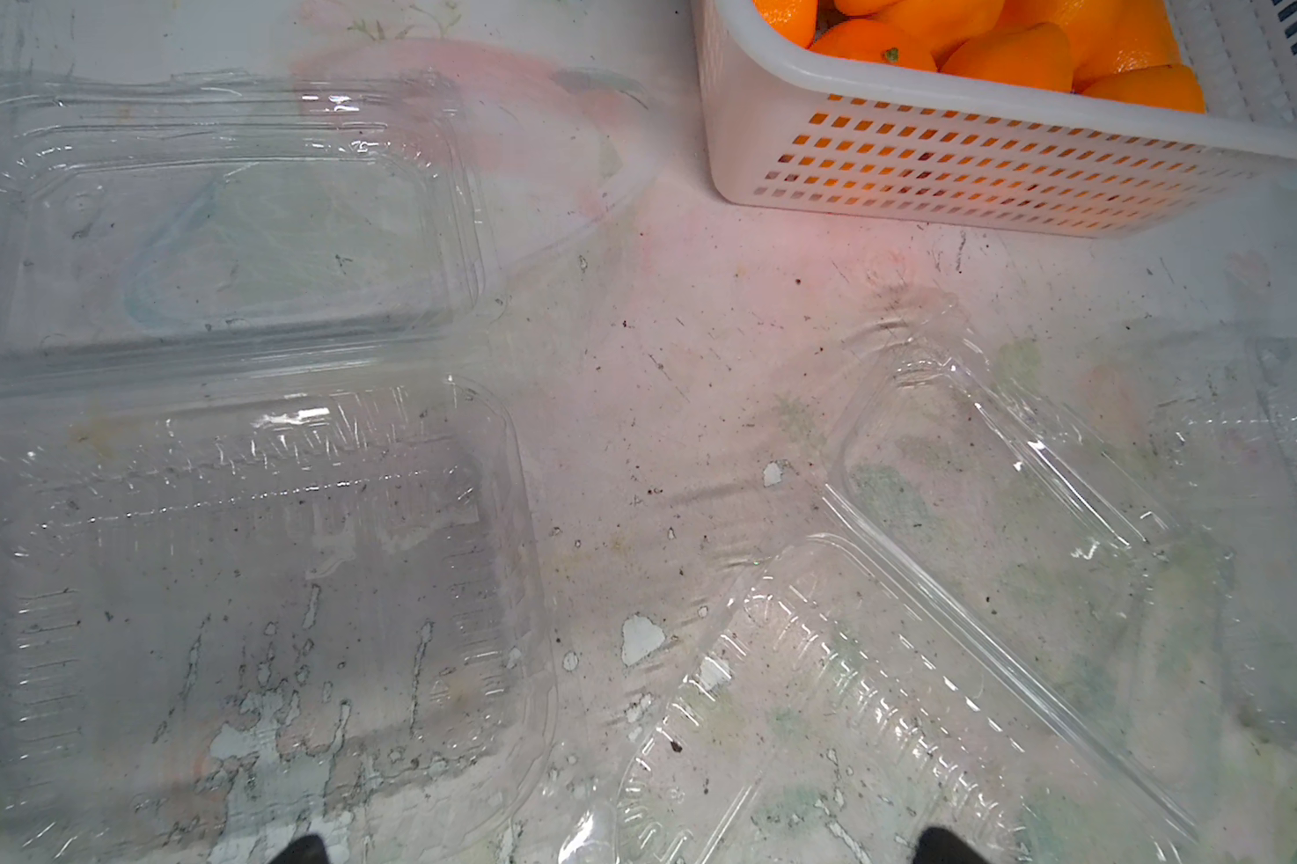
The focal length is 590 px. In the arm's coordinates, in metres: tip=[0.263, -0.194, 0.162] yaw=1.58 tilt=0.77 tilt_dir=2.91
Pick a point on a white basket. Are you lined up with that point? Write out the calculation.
White basket: at (825, 134)
Going straight down, the gripper lands at: (536, 744)
Gap right in the picture ≈ 0.107 m
Gap up in the picture ≈ 0.232 m
Picture right, in the arm's axes = (cos(yaw), sin(yaw)) = (cos(1.58), sin(1.58)) = (-0.009, 1.000)
Picture up, in the arm's axes = (-sin(yaw), cos(yaw)) = (-1.000, -0.009)
Move = gap right × picture right + gap up × picture up = 0.107 × (-0.009, 1.000) + 0.232 × (-1.000, -0.009) = (-0.233, 0.105) m
Goal = tip + move = (0.263, -0.194) + (-0.233, 0.105) = (0.030, -0.089) m
Distance to move = √((-0.233)² + 0.105²) = 0.256 m
Lined up (within 0.02 m)? 0.256 ≥ 0.02, so no
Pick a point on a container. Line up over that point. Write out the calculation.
Container: at (168, 479)
Going straight down, the gripper lands at: (536, 744)
Gap right in the picture ≈ -0.149 m
Gap up in the picture ≈ 0.095 m
Picture right, in the arm's axes = (cos(yaw), sin(yaw)) = (cos(1.58), sin(1.58)) = (-0.009, 1.000)
Picture up, in the arm's axes = (-sin(yaw), cos(yaw)) = (-1.000, -0.009)
Move = gap right × picture right + gap up × picture up = -0.149 × (-0.009, 1.000) + 0.095 × (-1.000, -0.009) = (-0.094, -0.150) m
Goal = tip + move = (0.263, -0.194) + (-0.094, -0.150) = (0.169, -0.344) m
Distance to move = √((-0.094)² + (-0.150)²) = 0.177 m
Already lined up (within 0.02 m)? 0.177 ≥ 0.02, so no
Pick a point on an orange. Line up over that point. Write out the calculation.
Orange: at (1019, 57)
Going straight down, the gripper lands at: (536, 744)
Gap right in the picture ≈ 0.212 m
Gap up in the picture ≈ 0.291 m
Picture right, in the arm's axes = (cos(yaw), sin(yaw)) = (cos(1.58), sin(1.58)) = (-0.009, 1.000)
Picture up, in the arm's axes = (-sin(yaw), cos(yaw)) = (-1.000, -0.009)
Move = gap right × picture right + gap up × picture up = 0.212 × (-0.009, 1.000) + 0.291 × (-1.000, -0.009) = (-0.293, 0.209) m
Goal = tip + move = (0.263, -0.194) + (-0.293, 0.209) = (-0.030, 0.015) m
Distance to move = √((-0.293)² + 0.209²) = 0.360 m
Already lined up (within 0.02 m)? 0.360 ≥ 0.02, so no
